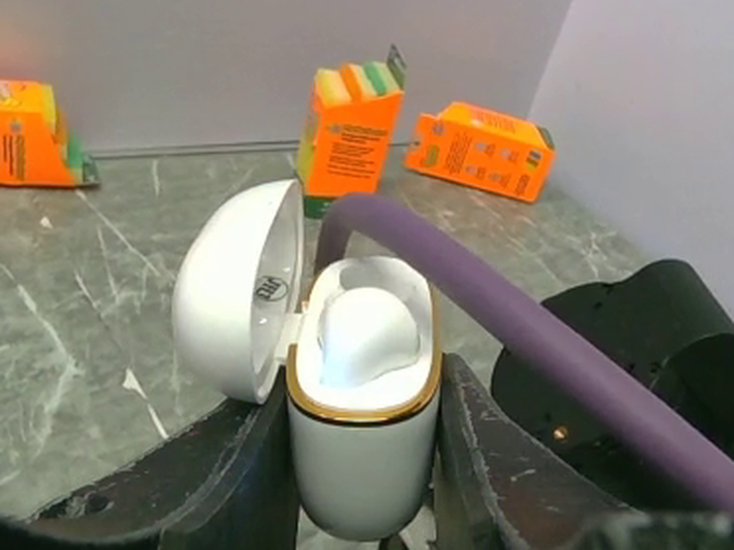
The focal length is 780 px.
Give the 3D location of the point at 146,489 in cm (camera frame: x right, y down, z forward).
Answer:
(-2.3, 2.3, 8.2)

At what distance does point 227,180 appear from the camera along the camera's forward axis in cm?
76.8

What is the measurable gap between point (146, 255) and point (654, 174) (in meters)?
0.592

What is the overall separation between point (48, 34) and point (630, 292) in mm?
625

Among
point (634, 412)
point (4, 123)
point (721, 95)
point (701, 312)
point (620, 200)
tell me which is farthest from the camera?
point (620, 200)

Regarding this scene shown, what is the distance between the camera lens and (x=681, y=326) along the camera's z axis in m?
0.197

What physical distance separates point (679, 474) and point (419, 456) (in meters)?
0.035

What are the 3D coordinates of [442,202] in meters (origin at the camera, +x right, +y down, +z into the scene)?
(0.084, -0.080, 0.847)

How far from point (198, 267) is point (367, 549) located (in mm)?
381

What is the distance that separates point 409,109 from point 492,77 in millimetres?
123

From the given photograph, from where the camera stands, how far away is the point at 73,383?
0.502 metres

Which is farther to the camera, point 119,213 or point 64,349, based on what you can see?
point 119,213

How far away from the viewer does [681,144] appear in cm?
86.6

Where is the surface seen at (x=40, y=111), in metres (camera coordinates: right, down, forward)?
(-0.265, -0.133, 0.638)

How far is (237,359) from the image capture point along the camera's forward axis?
10.2 centimetres

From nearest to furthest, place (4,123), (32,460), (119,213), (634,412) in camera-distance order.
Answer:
(634,412) → (32,460) → (4,123) → (119,213)

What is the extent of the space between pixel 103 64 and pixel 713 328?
660 millimetres

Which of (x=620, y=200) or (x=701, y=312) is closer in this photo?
(x=701, y=312)

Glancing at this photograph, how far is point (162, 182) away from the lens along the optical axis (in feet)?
2.405

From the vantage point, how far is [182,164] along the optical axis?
30.38 inches

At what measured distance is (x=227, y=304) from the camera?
0.337 feet

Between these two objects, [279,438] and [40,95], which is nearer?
[279,438]

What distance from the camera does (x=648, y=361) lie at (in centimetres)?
19.7
